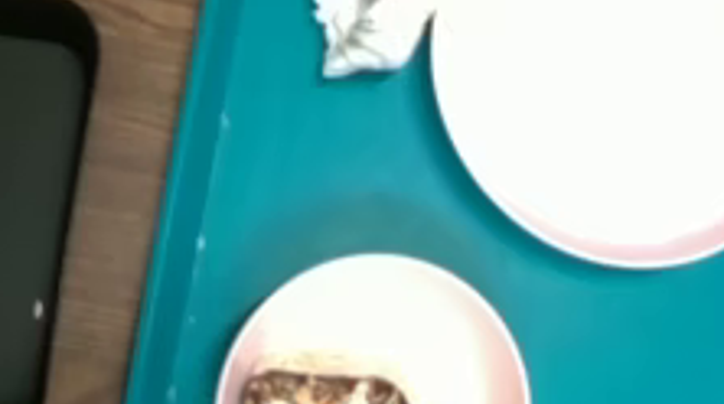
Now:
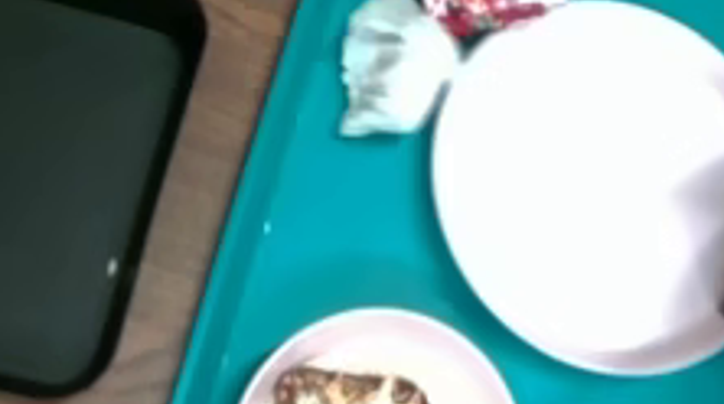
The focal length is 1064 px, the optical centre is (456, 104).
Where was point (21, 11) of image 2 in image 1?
out of view
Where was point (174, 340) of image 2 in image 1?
[114, 377]
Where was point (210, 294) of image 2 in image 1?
[144, 327]
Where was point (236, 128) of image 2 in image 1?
[154, 138]
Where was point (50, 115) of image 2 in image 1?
out of view
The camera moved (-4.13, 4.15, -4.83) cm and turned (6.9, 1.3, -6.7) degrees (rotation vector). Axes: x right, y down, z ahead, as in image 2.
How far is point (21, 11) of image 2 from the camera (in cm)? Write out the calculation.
In image 1: out of view, so can't triangulate
Estimated depth: about 48.5 cm
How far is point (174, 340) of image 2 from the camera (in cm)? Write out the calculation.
In image 1: (114, 377)
Lens distortion: small
Without the rotation = (114, 377) rotated by (-6.9, -1.3, 6.7) degrees = (35, 475)
Shift in x = 35 - 174 = -139 px
Pixels from centre = 35 - 456 = -421 px
Depth = (focal length * move right - pixels from centre * move ahead) / shift = (1064 * (-4.13) - (-421) * (-4.83)) / (-139) = (-4394.32 - 2033.43) / (-139) = -6427.75 / (-139) = 46.2 cm
